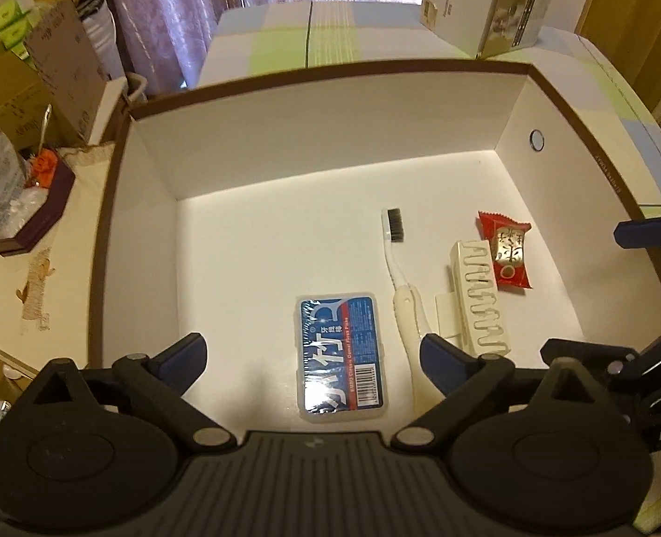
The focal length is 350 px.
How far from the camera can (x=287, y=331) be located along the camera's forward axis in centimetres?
25.9

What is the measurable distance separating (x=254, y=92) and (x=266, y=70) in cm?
22.0

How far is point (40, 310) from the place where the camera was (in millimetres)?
542

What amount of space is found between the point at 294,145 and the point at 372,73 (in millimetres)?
91

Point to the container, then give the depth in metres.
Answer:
[321,110], 0.250 metres

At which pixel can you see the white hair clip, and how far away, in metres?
[479,301], 0.223 metres

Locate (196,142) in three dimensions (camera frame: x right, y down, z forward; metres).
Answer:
(-0.106, -0.100, 0.249)

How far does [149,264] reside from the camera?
0.221 metres

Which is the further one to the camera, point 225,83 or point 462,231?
point 462,231

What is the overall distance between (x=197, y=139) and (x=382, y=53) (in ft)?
1.038

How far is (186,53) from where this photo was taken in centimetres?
124.9

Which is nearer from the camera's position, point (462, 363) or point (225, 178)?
point (462, 363)

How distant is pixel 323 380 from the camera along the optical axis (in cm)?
21.3

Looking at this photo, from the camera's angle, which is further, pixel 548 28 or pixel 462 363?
pixel 548 28

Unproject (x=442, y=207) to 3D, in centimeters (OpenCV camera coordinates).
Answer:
(10.3, -5.5, 30.6)

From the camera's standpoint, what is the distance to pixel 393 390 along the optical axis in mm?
238

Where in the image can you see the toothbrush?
(399, 282)

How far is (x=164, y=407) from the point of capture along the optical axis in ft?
0.226

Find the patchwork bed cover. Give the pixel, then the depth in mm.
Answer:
(283, 35), 434 mm

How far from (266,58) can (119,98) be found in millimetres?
886

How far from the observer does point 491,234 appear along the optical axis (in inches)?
10.86

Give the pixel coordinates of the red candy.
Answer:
[508,251]

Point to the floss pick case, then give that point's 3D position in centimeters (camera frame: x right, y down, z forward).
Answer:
(343, 358), at (0.8, 5.8, 21.9)
